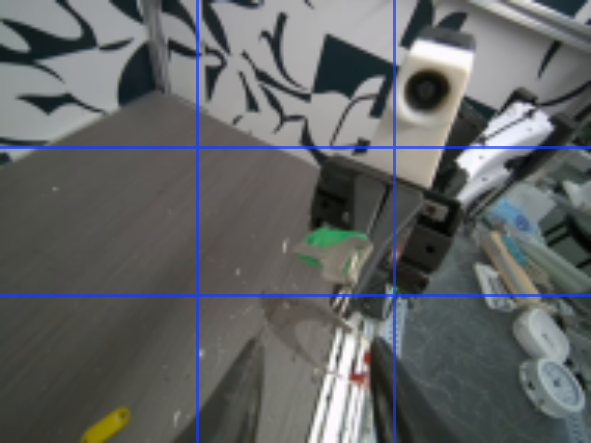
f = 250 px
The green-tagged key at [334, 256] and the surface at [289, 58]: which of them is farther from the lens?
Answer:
the surface at [289, 58]
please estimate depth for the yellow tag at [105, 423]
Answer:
That's 34.0 centimeters.
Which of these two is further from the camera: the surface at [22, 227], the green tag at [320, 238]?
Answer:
The surface at [22, 227] is the farther one.
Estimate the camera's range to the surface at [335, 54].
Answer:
It's roughly 57.4 centimeters from the lens.
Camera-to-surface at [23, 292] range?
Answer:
It's 41.3 centimeters away.
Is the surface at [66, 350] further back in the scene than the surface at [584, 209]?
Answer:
no
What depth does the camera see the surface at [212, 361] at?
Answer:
Looks like 40.1 centimeters.
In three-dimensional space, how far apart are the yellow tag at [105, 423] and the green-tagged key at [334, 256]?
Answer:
Roughly 40.3 centimeters in a straight line.
